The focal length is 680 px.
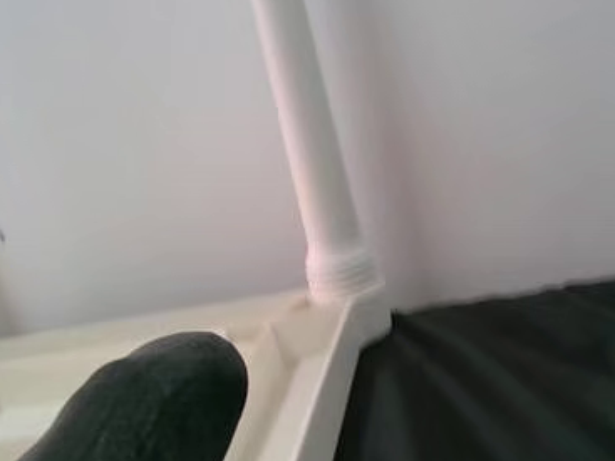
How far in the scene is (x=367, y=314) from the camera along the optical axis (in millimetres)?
475

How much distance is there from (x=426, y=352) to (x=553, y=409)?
108 millimetres

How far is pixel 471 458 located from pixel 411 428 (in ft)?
0.170

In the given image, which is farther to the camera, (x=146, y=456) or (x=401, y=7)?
(x=401, y=7)

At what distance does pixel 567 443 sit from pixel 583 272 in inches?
6.15

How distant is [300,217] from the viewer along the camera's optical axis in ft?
1.615

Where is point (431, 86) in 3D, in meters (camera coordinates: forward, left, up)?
(0.471, -0.086, 0.099)

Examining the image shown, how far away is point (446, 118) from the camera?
471 mm

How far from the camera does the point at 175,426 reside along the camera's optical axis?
0.077 metres

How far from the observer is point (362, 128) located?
48.4 cm

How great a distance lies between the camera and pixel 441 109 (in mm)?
471

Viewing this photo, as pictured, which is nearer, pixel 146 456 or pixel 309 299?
pixel 146 456

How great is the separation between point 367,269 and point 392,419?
0.115m

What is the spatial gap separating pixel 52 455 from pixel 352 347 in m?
0.396

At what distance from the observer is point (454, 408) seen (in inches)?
15.44

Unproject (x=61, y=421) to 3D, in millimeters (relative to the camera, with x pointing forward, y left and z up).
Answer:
(73, 26, -20)

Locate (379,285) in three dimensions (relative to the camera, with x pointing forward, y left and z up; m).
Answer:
(0.480, -0.052, -0.039)

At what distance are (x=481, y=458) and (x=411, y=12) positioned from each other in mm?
296

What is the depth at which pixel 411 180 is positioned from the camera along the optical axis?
47.8cm

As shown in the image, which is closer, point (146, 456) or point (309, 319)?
point (146, 456)

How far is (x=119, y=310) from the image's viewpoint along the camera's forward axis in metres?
0.537
